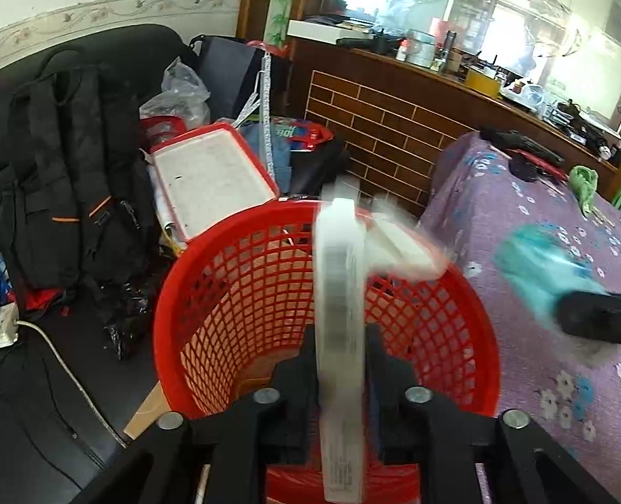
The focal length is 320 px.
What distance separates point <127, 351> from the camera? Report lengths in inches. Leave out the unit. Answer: 18.4
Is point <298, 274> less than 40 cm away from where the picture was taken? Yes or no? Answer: yes
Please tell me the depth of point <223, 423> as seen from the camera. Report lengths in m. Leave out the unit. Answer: 0.072
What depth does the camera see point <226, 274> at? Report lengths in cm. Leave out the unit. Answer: 21.6
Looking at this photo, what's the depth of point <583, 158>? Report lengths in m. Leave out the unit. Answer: 0.655
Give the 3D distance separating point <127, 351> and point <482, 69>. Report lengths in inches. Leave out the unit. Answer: 46.5
